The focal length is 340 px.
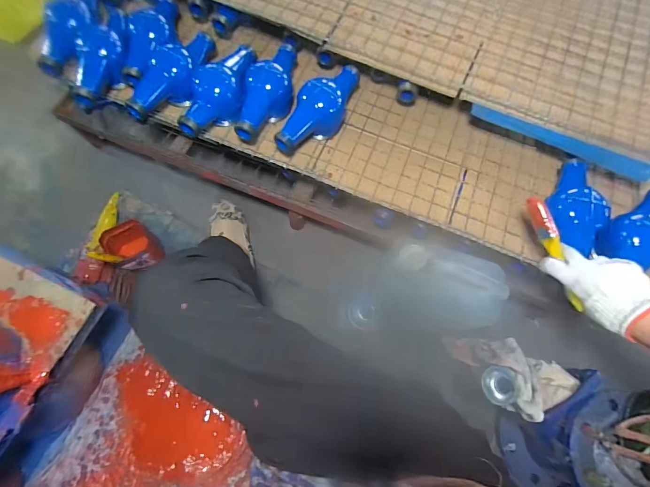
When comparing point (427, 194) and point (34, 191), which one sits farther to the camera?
point (34, 191)

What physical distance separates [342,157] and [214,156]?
0.371m

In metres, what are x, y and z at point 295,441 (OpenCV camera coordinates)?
(-0.038, 0.259, 0.439)

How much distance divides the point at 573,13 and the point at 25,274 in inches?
42.06

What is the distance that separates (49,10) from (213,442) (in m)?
0.861

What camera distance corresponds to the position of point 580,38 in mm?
639

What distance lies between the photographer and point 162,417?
0.652m

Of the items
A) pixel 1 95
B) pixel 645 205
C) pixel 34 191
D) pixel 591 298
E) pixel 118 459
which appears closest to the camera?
pixel 591 298

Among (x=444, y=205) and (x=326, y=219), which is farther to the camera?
(x=326, y=219)

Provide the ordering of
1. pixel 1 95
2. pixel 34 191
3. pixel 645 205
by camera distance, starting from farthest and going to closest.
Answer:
pixel 34 191 → pixel 1 95 → pixel 645 205

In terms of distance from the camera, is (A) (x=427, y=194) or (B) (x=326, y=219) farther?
(B) (x=326, y=219)

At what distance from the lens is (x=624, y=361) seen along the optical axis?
67.0 cm

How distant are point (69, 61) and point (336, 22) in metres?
0.516

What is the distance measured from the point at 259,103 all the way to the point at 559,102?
1.758 ft

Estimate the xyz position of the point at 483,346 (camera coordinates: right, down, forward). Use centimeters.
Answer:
(30.0, 19.4, 63.3)

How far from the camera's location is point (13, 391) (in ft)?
1.475

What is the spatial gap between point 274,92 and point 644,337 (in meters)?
0.656

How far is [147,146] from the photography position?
756 millimetres

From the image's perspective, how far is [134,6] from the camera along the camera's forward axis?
2.466 ft

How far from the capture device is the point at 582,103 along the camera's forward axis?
0.592 meters

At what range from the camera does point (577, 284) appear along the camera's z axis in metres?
0.454

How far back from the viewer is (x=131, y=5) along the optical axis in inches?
29.43

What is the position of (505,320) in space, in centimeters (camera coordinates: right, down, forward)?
(40.8, 17.5, 75.9)
